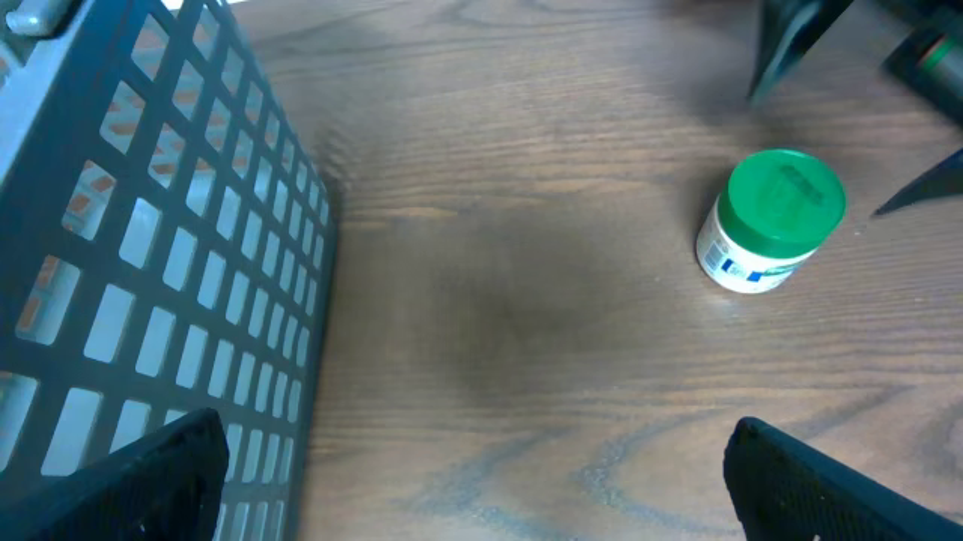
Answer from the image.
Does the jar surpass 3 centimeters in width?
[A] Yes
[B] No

[A] Yes

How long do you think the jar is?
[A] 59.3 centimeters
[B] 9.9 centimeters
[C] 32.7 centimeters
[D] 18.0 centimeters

[B] 9.9 centimeters

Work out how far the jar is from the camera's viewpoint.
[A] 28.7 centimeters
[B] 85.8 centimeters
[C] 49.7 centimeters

[A] 28.7 centimeters

